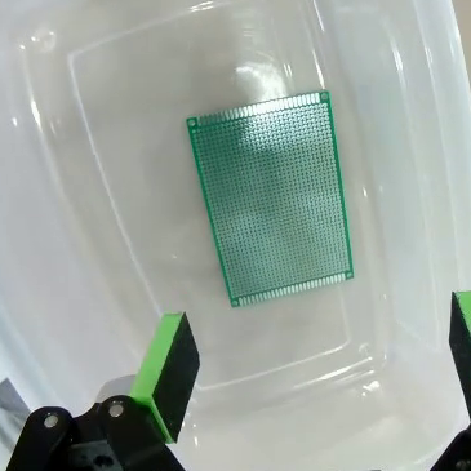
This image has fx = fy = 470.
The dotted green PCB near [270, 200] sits 27.4 centimeters from the camera.
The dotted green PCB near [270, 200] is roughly 8.1 centimeters across.
